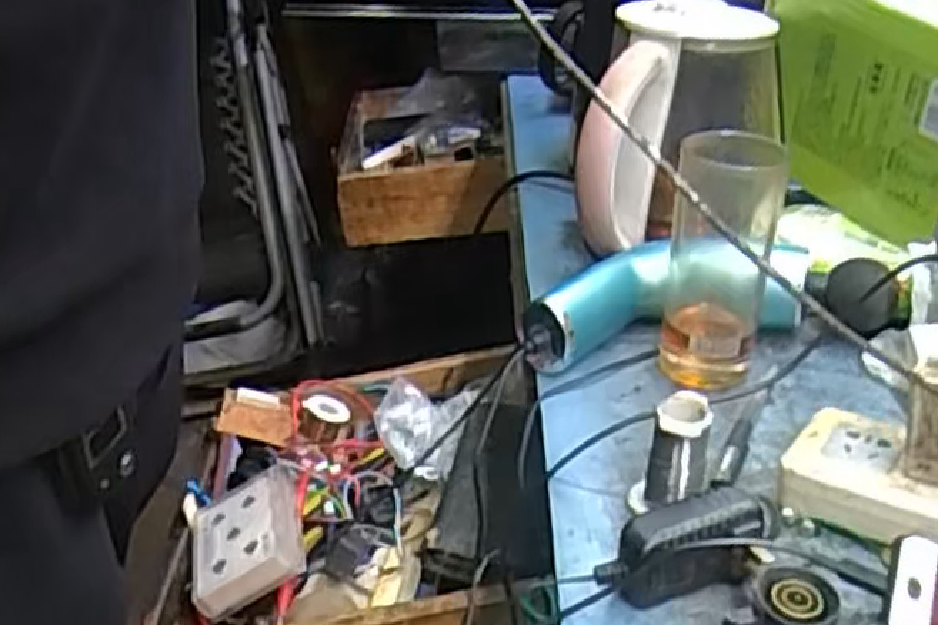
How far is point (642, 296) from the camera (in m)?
0.654
